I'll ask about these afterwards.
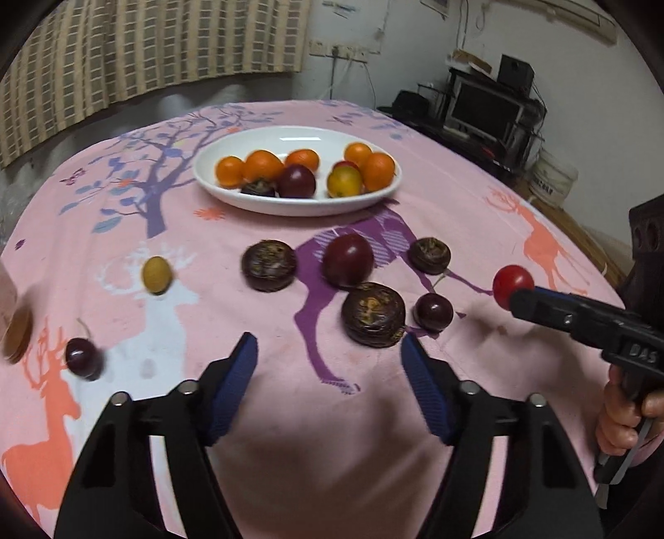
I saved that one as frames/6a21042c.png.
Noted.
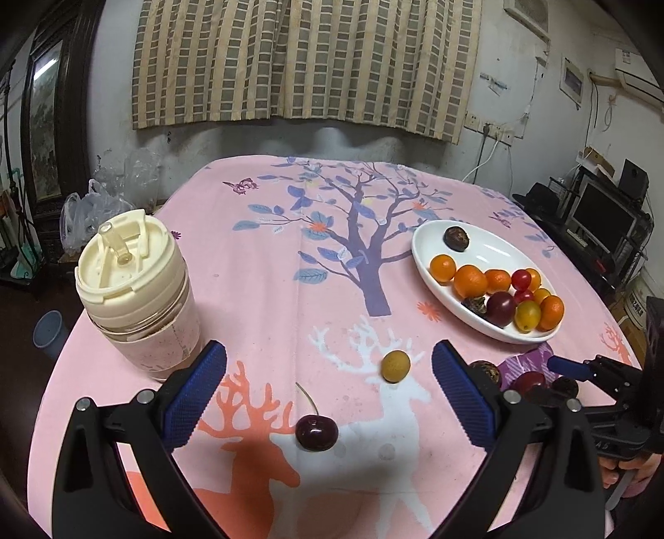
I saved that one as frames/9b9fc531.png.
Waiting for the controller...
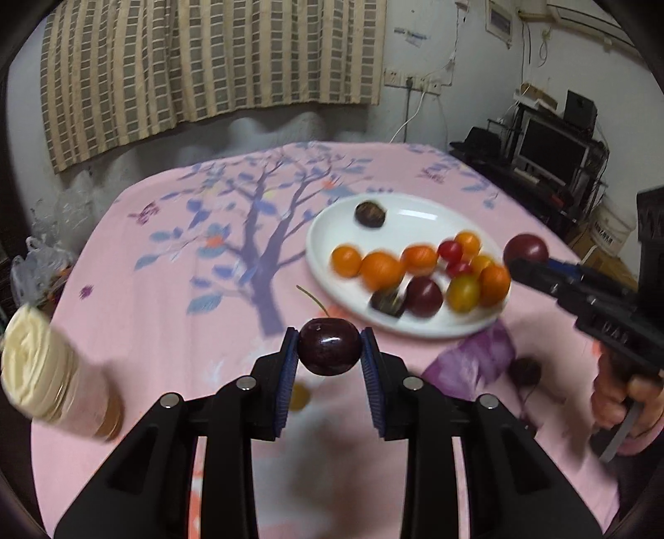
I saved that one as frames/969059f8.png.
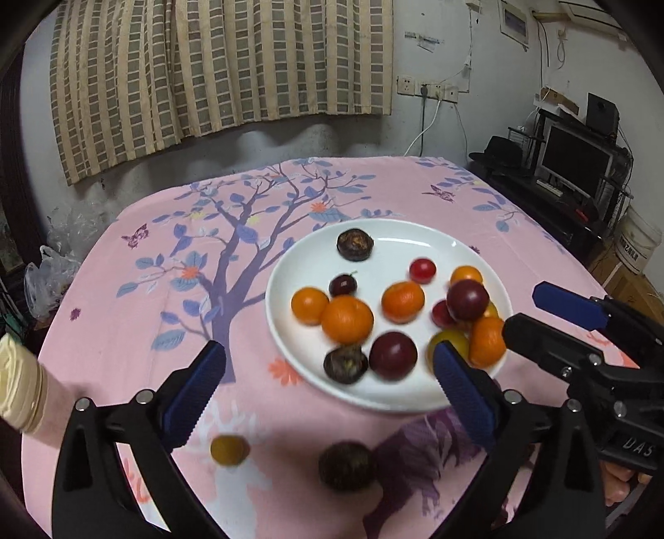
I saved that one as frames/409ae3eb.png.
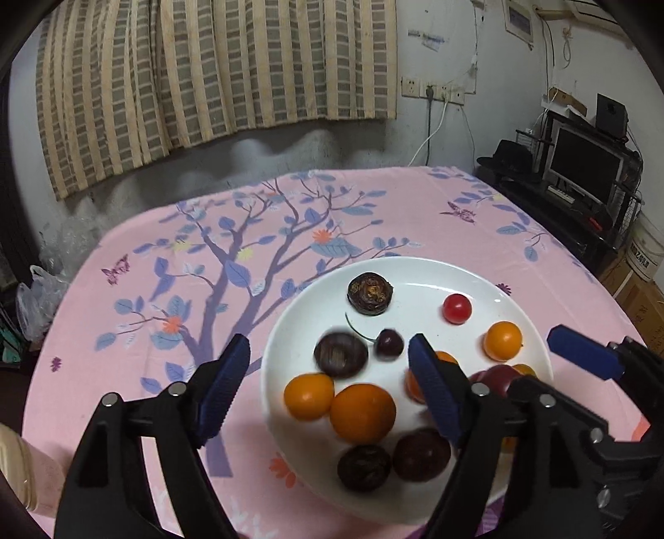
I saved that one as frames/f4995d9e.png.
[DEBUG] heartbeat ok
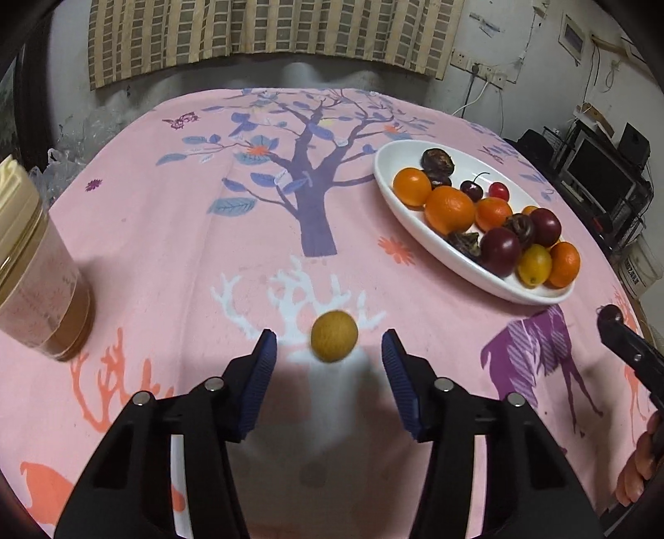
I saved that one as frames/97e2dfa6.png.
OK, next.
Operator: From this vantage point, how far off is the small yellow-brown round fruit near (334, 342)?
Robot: About 5.0 inches.
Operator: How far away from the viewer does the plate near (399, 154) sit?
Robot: About 10.4 inches.
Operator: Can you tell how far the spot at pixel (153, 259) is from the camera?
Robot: About 6.1 inches.
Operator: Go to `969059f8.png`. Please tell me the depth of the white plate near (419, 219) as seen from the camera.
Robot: About 14.6 inches.
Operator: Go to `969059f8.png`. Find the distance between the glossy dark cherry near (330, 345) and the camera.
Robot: About 4.3 inches.
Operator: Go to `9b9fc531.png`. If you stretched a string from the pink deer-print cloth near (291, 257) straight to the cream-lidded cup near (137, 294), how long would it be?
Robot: About 8.4 inches.
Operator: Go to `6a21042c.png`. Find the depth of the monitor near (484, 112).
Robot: About 41.0 inches.
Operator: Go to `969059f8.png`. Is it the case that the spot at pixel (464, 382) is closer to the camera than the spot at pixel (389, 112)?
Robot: Yes.
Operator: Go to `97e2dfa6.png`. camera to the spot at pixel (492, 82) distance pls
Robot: About 30.2 inches.
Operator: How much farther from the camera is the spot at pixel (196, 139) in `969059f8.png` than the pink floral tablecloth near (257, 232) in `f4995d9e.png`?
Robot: 17.5 inches.
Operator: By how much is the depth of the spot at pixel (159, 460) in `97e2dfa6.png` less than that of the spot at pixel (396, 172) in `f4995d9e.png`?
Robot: 19.4 inches.
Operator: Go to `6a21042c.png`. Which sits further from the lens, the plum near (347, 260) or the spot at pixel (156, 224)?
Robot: The spot at pixel (156, 224).
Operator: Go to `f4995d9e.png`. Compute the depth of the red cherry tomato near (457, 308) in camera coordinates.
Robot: About 8.9 inches.
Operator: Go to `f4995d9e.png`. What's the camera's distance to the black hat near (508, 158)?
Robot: About 32.9 inches.
